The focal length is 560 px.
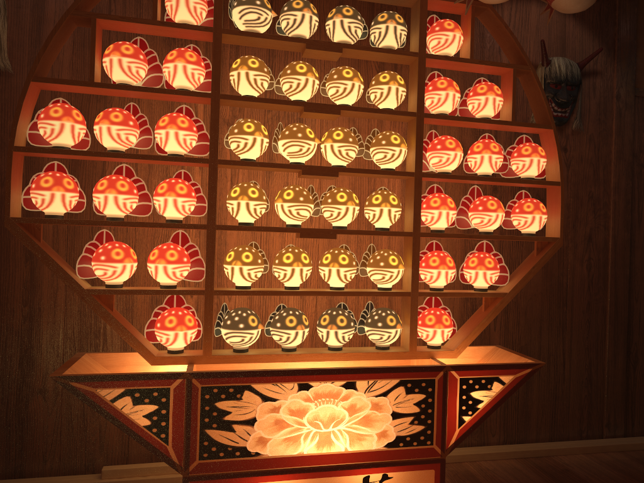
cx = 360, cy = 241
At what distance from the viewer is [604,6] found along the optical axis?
2966 millimetres

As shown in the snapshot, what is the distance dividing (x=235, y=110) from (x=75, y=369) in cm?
128

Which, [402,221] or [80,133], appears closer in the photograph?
[80,133]

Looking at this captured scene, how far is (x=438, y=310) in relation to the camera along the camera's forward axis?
2103 millimetres

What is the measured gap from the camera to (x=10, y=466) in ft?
7.47

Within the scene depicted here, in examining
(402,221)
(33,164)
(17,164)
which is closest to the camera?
(17,164)

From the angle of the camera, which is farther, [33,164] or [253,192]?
[33,164]

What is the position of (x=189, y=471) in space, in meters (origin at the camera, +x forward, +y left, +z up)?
(1.73, 0.53, -0.72)

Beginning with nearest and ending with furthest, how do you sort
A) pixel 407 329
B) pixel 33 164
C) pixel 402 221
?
pixel 407 329, pixel 33 164, pixel 402 221

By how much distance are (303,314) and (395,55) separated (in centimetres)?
100

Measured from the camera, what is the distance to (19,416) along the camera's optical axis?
7.49 feet

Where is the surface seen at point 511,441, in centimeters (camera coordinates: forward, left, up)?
(285, -77, -103)

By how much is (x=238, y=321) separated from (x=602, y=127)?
2205 millimetres

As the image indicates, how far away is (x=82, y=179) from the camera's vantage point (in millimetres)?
2337

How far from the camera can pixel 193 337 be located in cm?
188

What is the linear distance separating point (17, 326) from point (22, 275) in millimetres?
210

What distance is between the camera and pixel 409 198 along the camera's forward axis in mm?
2088

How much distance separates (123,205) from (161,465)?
3.88 ft

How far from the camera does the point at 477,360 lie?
7.66 ft

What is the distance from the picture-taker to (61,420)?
232cm

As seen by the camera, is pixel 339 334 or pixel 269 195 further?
pixel 269 195

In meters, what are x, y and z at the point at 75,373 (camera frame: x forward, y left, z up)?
(1.74, 0.89, -0.41)

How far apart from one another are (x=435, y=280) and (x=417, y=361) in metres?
0.35
